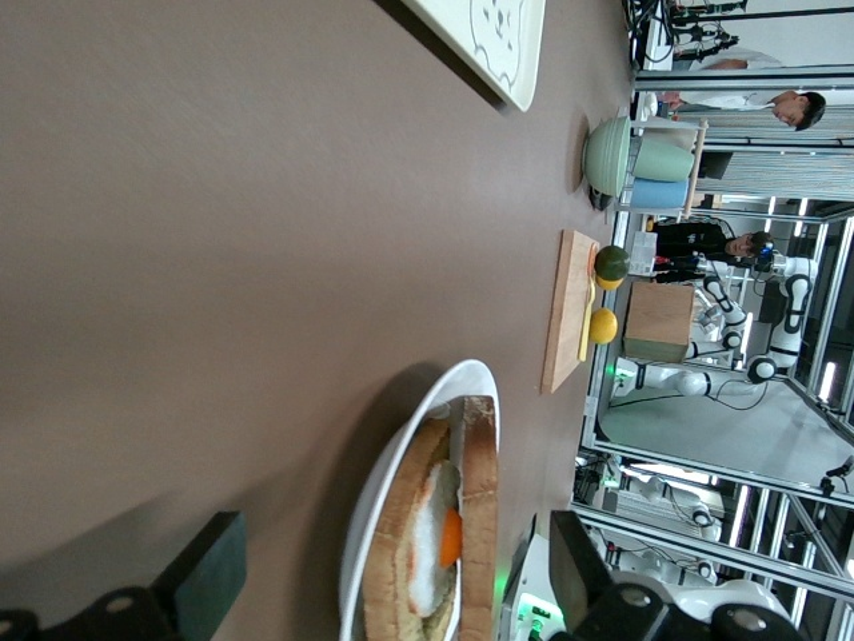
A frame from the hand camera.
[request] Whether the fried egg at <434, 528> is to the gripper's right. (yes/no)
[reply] Yes
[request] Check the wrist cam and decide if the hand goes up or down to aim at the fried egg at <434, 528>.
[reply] Down
